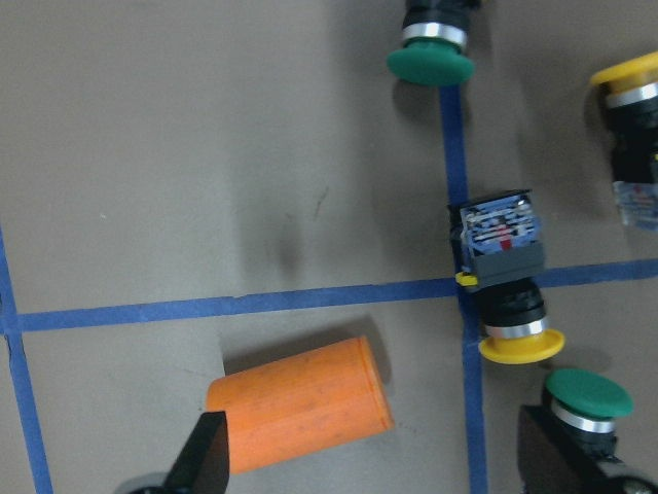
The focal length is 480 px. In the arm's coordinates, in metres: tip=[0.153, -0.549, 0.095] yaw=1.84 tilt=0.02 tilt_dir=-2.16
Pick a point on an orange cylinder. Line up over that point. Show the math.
Orange cylinder: pixel (309, 401)
Spot straight below the gripper: (362, 365)
Offset right in the picture ≈ -0.023 m
Offset up in the picture ≈ -0.015 m
Picture right, in the arm's axes = (cos(yaw), sin(yaw)) = (cos(1.84), sin(1.84)) = (-0.266, 0.964)
Picture up, in the arm's axes = (-sin(yaw), cos(yaw)) = (-0.964, -0.266)
Move = offset right × picture right + offset up × picture up = -0.023 × (-0.266, 0.964) + (-0.015) × (-0.964, -0.266) = (0.021, -0.018) m
New position = tip + move = (0.153, -0.549) + (0.021, -0.018) = (0.174, -0.567) m
Distance to move = √(0.021² + (-0.018)²) = 0.028 m
Lined up already (within 0.02 m)? 0.028 ≥ 0.02, so no
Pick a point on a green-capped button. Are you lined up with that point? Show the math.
Green-capped button: pixel (588, 393)
Spot straight below the gripper: (362, 365)
Offset right in the picture ≈ 0.107 m
Offset up in the picture ≈ -0.020 m
Picture right, in the arm's axes = (cos(yaw), sin(yaw)) = (cos(1.84), sin(1.84)) = (-0.266, 0.964)
Picture up, in the arm's axes = (-sin(yaw), cos(yaw)) = (-0.964, -0.266)
Move = offset right × picture right + offset up × picture up = 0.107 × (-0.266, 0.964) + (-0.020) × (-0.964, -0.266) = (-0.009, 0.108) m
New position = tip + move = (0.153, -0.549) + (-0.009, 0.108) = (0.144, -0.441) m
Distance to move = √((-0.009)² + 0.108²) = 0.108 m
Lined up (within 0.02 m)? 0.108 ≥ 0.02, so no
